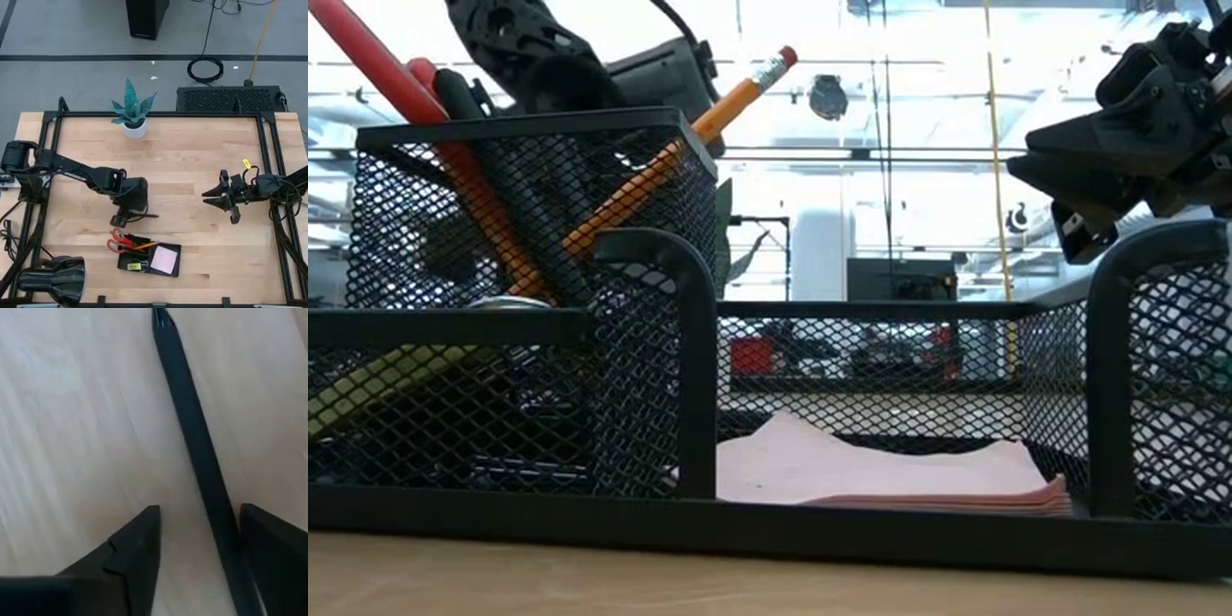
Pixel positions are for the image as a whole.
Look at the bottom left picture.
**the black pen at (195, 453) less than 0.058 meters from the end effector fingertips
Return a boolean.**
True

